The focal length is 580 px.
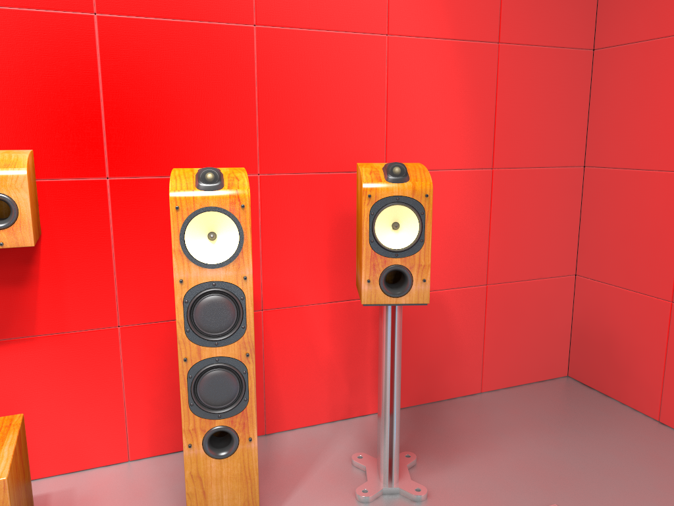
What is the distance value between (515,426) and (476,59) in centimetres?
147

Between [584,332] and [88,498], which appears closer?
[88,498]

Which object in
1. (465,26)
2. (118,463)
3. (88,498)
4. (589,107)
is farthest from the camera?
(589,107)

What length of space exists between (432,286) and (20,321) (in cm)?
152

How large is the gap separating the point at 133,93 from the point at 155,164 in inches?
9.0

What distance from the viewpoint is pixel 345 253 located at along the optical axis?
2.25 metres

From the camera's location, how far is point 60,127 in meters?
1.80

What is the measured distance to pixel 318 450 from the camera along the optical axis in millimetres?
2145

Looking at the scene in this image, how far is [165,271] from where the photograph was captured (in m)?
2.00

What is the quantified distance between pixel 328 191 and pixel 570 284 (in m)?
1.30

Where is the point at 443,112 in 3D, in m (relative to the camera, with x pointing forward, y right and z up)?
(2.30, 0.42, 0.55)

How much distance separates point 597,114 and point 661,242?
0.62m

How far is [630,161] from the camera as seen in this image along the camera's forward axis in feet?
7.85

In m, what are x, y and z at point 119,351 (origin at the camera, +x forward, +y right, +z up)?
(1.99, -0.74, -0.34)

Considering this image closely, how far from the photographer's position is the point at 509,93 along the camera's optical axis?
2.40 m

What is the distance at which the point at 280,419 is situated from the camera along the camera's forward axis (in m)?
2.27

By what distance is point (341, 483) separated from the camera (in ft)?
6.36

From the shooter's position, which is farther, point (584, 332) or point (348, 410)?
point (584, 332)

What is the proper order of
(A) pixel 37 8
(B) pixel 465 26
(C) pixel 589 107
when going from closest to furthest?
1. (A) pixel 37 8
2. (B) pixel 465 26
3. (C) pixel 589 107

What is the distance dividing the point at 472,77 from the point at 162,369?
1623mm

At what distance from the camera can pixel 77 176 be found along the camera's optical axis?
1.85 meters

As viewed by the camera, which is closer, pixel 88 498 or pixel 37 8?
pixel 37 8

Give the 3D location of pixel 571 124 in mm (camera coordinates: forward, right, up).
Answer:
(2552, 1026, 560)
